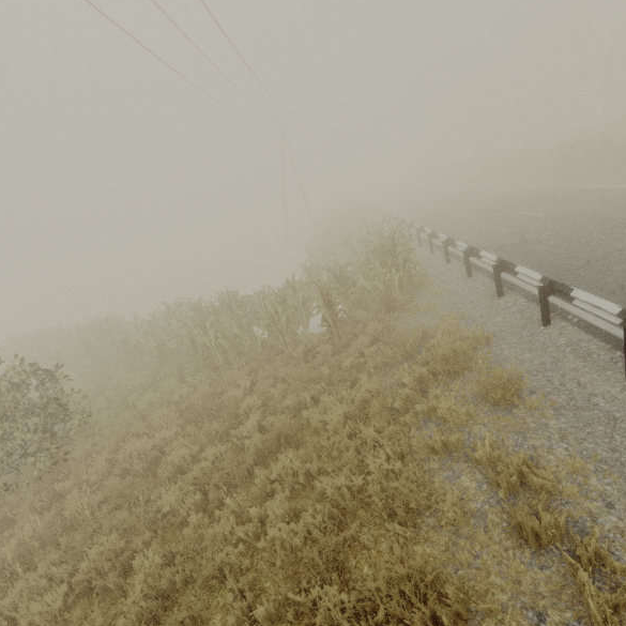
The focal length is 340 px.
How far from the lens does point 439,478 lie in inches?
182

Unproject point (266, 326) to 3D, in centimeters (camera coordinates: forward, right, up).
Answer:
(983, -134, -41)

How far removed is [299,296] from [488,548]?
8.67 metres

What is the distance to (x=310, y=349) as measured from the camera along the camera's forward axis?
378 inches

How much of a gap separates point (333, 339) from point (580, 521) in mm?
5862

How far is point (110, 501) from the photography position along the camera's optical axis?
580cm

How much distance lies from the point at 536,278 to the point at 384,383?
3.82m

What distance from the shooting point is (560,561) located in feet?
10.9

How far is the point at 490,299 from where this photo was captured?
8902mm

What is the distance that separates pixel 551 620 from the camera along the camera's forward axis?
2965 mm

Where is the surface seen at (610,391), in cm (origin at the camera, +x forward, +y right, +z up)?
(499, 423, -111)

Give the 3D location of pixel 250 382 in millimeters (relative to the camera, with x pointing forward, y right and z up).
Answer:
(8908, -1630, -1821)

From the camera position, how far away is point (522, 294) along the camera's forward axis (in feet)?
27.5

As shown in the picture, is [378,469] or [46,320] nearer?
[378,469]

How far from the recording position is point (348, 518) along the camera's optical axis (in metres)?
4.42

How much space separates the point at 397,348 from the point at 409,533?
415 cm

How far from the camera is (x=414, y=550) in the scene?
13.0 ft

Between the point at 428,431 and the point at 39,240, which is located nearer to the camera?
the point at 428,431

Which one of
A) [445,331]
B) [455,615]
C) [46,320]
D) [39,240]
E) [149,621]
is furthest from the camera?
[39,240]

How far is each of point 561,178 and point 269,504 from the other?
24.6 metres

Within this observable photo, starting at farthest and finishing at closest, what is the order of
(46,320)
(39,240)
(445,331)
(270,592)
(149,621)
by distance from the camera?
(39,240) → (46,320) → (445,331) → (149,621) → (270,592)

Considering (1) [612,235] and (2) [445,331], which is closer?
(2) [445,331]

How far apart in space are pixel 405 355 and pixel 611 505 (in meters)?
4.08
